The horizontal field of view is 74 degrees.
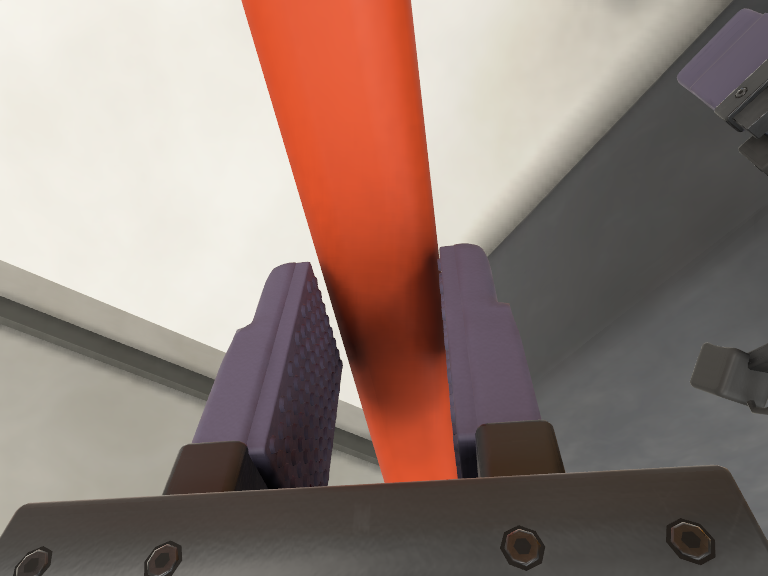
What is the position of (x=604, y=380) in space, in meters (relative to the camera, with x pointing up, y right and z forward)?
(-0.076, 0.181, 0.416)

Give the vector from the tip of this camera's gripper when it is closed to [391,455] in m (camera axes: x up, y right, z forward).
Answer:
(-0.049, 0.002, 0.036)

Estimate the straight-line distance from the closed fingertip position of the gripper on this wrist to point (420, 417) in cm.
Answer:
4.0

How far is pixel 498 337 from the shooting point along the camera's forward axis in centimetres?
9.1

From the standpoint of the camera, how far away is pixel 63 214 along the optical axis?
0.615 meters

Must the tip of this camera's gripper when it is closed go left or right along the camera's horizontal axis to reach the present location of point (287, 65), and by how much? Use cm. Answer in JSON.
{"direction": "left", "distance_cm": 1.8}

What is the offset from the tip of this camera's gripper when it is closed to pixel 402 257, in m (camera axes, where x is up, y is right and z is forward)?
(0.013, 0.004, -0.016)

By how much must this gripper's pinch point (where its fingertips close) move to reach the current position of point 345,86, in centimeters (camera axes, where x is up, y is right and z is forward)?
(4.2, -0.7, -4.0)

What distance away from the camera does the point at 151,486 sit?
65.87 inches

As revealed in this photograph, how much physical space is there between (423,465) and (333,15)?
0.447 ft

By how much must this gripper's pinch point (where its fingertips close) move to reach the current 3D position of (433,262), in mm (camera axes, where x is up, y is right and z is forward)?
(12, 11, -10)

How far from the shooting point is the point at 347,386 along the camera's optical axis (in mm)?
804

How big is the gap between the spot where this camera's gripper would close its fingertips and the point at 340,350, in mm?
630

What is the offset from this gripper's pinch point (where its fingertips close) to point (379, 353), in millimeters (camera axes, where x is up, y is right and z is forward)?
(-11, -2, 4)

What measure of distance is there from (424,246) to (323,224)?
2.4 centimetres

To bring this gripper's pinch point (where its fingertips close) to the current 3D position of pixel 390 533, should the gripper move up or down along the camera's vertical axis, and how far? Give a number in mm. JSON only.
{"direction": "down", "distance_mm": 23}

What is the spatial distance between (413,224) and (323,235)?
2.0 cm

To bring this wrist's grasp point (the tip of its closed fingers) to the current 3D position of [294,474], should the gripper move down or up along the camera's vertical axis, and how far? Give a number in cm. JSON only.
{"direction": "down", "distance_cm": 2.9}

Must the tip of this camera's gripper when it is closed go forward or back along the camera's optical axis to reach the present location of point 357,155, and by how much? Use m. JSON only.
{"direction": "back", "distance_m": 0.032}

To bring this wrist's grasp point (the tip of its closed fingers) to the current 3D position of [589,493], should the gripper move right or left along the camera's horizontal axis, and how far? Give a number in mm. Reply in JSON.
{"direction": "right", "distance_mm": 24}
